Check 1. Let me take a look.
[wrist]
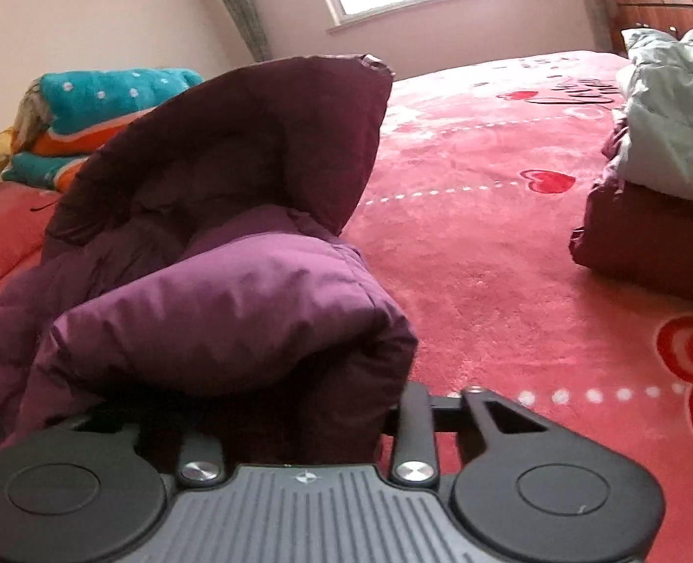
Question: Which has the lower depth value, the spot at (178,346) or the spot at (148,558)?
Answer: the spot at (148,558)

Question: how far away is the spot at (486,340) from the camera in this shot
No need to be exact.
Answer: approximately 0.18 m

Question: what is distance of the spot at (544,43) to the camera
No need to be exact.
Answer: approximately 1.51 m

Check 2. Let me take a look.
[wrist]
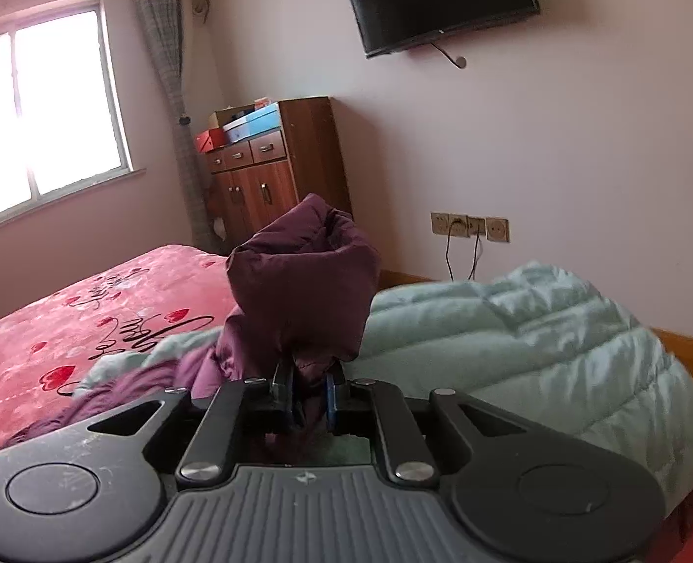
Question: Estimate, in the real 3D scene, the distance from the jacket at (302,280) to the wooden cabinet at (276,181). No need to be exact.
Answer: approximately 1.50 m

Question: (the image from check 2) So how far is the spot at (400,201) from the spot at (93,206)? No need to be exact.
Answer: approximately 1.59 m

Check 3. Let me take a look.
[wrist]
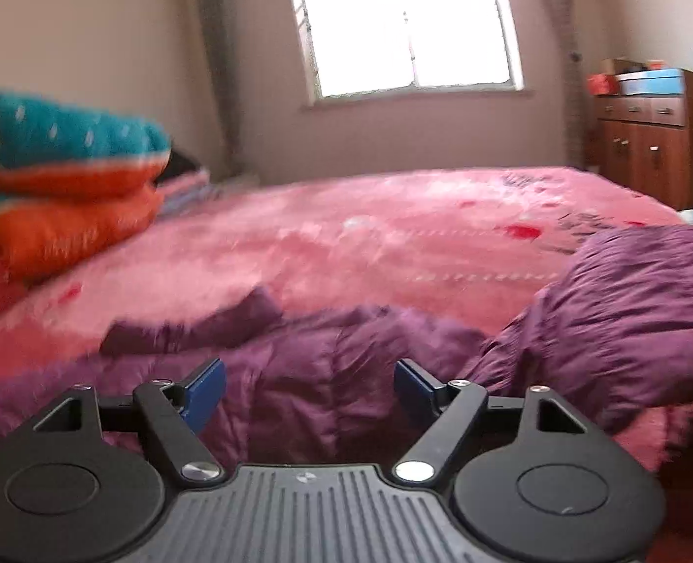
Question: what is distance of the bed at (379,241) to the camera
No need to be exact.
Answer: approximately 0.65 m

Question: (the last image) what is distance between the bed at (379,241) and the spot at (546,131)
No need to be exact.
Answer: approximately 1.84 m

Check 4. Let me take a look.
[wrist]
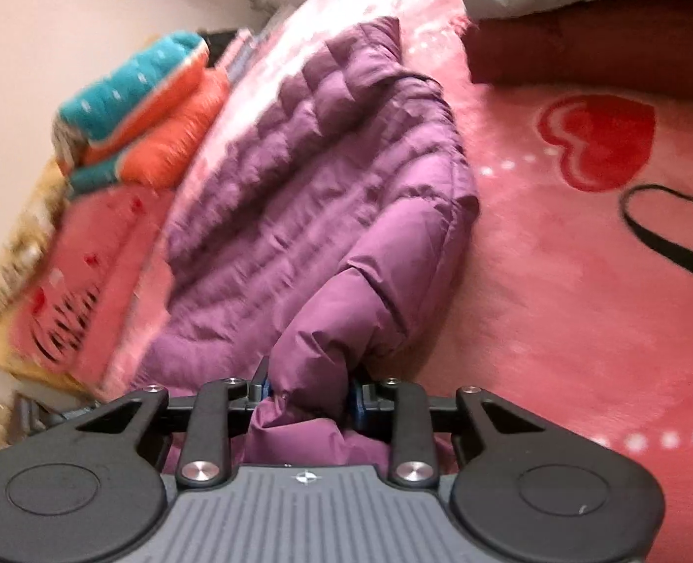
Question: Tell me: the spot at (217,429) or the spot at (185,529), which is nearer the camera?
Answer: the spot at (185,529)

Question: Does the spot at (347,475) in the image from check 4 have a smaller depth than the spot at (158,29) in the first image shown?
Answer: yes

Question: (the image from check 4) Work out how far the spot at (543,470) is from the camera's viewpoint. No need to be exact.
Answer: approximately 0.06 m

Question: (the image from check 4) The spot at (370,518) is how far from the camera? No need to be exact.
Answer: approximately 0.05 m

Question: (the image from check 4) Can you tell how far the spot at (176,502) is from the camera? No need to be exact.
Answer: approximately 0.05 m

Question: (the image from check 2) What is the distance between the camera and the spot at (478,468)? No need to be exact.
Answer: approximately 0.06 m

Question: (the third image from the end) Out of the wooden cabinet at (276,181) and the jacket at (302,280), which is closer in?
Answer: the jacket

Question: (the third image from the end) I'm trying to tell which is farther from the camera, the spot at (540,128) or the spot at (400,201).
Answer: the spot at (400,201)

